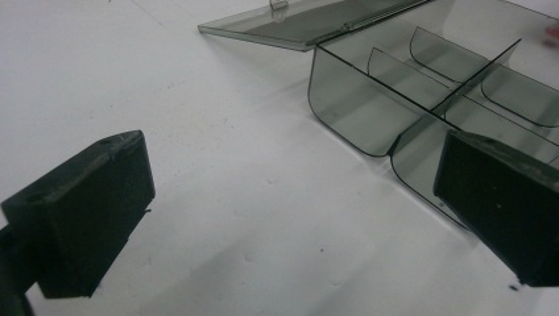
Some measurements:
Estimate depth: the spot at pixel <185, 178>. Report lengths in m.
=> Approximately 0.139 meters.
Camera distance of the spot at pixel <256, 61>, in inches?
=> Maybe 8.3 inches.
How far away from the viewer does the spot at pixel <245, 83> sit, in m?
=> Approximately 0.192 meters.
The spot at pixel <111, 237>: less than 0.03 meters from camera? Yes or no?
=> no
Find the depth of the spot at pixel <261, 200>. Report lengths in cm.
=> Around 13.5 centimeters.
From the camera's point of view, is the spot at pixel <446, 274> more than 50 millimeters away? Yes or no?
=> yes
